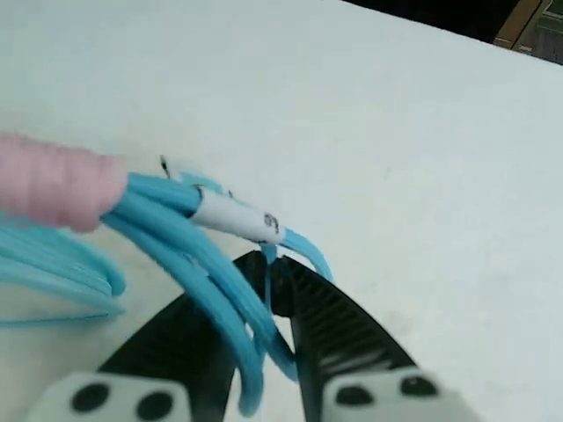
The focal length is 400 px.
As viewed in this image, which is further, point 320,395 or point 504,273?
point 504,273

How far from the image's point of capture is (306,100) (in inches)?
11.06

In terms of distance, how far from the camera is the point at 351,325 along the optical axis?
0.327 ft

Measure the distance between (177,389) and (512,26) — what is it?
129.1 cm

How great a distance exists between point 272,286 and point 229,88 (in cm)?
19.5

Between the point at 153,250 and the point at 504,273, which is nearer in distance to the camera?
the point at 153,250

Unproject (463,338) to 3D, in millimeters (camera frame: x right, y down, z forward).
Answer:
(91, 67, 209)

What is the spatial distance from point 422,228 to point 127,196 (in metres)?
0.194

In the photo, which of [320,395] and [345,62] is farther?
[345,62]

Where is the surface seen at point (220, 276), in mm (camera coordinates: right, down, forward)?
(-17, 16, 97)

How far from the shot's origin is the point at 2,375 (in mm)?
197

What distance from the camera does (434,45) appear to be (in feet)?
1.021

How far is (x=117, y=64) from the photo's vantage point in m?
0.291

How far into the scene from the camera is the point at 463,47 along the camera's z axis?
1.021 feet

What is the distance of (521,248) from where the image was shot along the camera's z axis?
23.4 centimetres

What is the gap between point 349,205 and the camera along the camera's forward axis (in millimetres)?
244

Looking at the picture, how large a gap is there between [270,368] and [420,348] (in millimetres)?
77

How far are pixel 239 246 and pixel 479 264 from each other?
13.9 cm

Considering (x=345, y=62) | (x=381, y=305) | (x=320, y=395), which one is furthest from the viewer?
(x=345, y=62)

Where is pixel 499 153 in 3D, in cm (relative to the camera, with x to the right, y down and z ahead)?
(13.9, -3.8, 26.4)

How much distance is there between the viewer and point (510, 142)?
0.269 meters

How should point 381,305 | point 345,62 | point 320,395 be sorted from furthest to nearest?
point 345,62, point 381,305, point 320,395

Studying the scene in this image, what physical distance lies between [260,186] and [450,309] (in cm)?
13.0
